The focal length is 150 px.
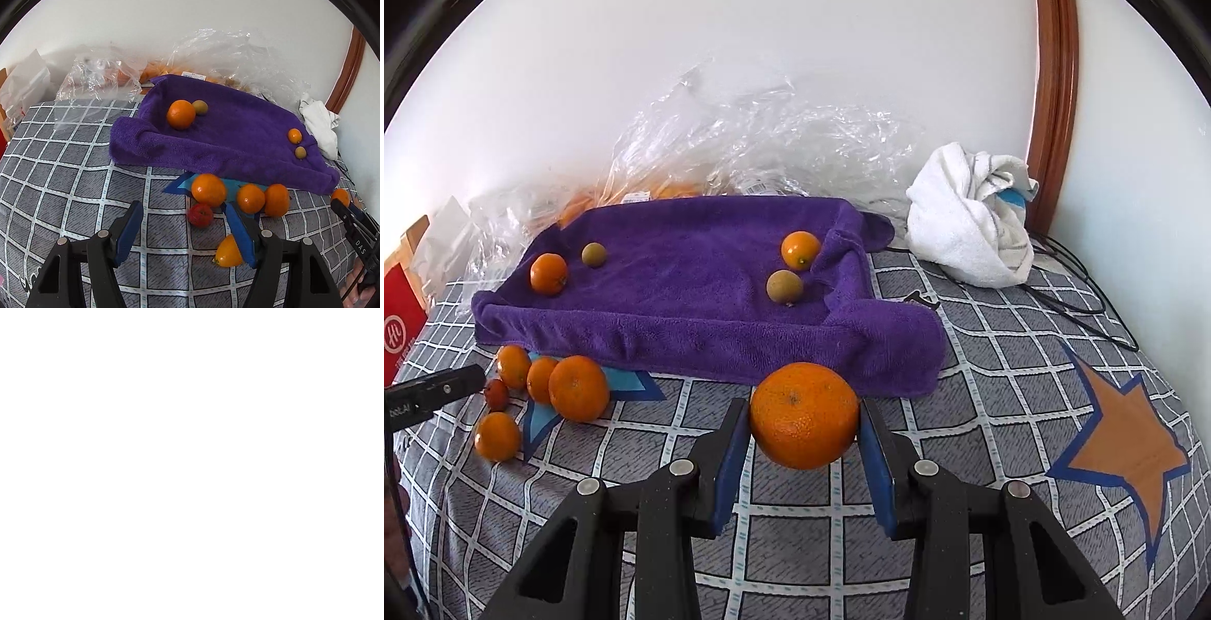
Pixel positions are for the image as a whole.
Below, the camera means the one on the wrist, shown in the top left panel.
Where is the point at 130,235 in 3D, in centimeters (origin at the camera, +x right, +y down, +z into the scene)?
(-3.5, 4.9, 7.6)

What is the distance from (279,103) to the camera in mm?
348

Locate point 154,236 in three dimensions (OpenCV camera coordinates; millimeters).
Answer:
(-31, 72, 116)

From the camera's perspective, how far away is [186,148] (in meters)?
0.15

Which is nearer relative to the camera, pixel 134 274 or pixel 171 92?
pixel 134 274

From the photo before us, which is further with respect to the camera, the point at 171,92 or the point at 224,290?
the point at 171,92

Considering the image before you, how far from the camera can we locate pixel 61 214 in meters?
0.10

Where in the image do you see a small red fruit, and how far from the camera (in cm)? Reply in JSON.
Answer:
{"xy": [200, 215], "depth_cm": 12.5}

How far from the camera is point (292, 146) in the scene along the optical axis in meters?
0.27

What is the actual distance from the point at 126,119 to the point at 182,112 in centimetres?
7.4

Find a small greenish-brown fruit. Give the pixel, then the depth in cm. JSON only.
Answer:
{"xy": [200, 107], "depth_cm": 23.9}

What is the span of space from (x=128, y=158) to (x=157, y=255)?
102 mm

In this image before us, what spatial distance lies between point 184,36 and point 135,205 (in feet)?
1.32

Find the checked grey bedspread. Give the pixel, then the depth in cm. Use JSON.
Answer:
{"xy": [63, 166], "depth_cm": 13.7}

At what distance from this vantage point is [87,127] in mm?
188

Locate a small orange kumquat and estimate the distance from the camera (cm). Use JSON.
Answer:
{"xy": [294, 135], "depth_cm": 26.4}

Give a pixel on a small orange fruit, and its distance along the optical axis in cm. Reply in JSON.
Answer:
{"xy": [228, 252], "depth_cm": 10.2}

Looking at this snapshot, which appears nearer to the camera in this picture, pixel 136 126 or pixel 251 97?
pixel 136 126

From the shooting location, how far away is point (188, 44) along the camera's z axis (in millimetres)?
312

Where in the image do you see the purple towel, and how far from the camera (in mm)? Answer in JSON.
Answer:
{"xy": [236, 141], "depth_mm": 227}

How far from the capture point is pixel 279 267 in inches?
1.73

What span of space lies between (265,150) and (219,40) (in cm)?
29.8

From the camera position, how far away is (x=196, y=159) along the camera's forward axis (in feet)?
0.53
